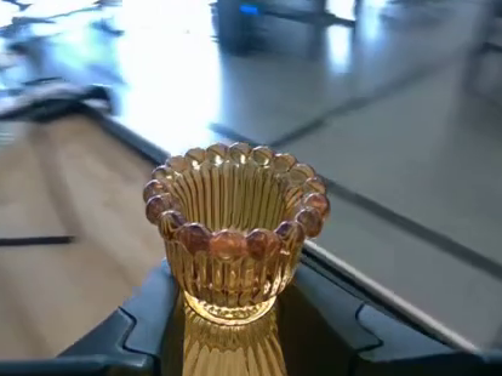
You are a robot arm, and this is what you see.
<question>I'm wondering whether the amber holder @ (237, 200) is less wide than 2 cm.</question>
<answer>no</answer>
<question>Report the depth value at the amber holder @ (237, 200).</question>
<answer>10.5 cm</answer>
